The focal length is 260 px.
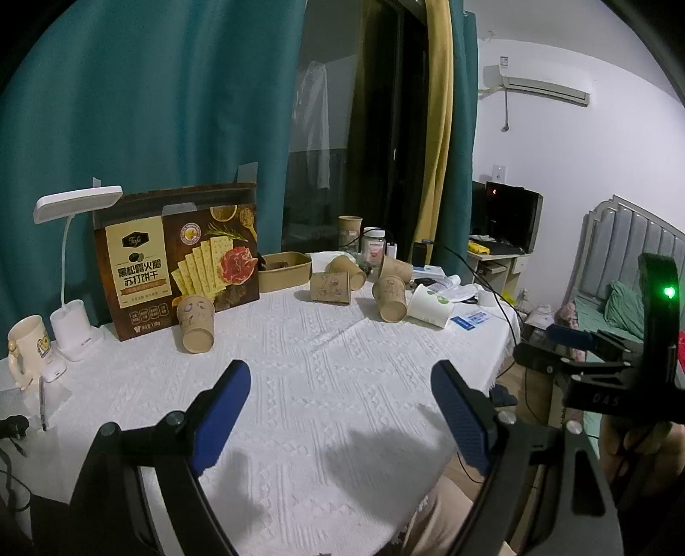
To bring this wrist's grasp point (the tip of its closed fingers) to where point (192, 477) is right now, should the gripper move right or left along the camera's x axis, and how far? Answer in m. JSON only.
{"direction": "left", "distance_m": 0.040}

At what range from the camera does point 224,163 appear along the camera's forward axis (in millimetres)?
518

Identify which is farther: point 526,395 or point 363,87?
point 526,395

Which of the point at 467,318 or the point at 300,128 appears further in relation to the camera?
the point at 300,128

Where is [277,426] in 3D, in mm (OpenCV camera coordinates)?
(-73, 159, 275)

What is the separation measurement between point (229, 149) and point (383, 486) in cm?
67.0

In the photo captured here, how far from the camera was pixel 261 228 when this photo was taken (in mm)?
628

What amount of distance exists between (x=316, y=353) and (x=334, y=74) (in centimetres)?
159.3

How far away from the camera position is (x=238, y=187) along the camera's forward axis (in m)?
0.454

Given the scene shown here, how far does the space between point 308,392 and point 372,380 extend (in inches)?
3.70

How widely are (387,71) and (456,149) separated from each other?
572 mm

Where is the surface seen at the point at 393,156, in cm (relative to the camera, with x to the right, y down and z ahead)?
(26.3, -65.9, 114.3)

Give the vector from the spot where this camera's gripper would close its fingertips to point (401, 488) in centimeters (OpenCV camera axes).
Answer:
(6.4, 16.5, 7.6)

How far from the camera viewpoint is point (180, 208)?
1.253 feet

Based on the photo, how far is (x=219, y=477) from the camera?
0.196 meters

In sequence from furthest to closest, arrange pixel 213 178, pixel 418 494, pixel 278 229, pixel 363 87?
pixel 363 87 → pixel 278 229 → pixel 213 178 → pixel 418 494

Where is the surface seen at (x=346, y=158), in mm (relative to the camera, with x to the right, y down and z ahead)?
(37, -721, 1298)

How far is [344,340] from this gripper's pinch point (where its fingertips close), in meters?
0.328

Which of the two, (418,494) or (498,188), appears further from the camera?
(498,188)

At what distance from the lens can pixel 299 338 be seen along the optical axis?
44.6cm

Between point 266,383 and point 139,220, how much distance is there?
33.8 cm

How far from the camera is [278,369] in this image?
369mm

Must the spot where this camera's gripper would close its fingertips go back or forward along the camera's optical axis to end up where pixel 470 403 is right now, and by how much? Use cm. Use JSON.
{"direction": "back", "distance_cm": 5.0}

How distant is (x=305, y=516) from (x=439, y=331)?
1.351ft

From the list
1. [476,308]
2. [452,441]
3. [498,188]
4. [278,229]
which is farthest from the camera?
[498,188]

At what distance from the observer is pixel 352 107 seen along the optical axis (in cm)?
118.6

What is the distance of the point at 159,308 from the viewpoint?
40.7cm
